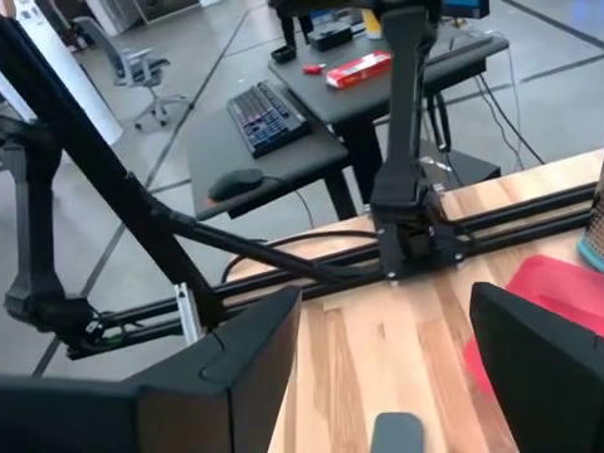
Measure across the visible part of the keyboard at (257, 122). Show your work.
Actual size ≈ 14.3 cm
Opposite edges: (240, 132), (288, 106)
Apparent size = sqrt((288 - 240)^2 + (132 - 106)^2) = 55 px
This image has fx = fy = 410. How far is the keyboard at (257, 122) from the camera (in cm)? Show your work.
Distance = focal length * actual size / apparent size = 410 * 14.3 / 55 = 106.6 cm
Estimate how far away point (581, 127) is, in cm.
227.2
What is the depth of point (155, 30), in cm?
588.2
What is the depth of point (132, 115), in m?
4.397
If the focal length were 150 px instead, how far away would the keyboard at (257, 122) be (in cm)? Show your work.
Distance = focal length * actual size / apparent size = 150 * 14.3 / 55 = 39.0 cm
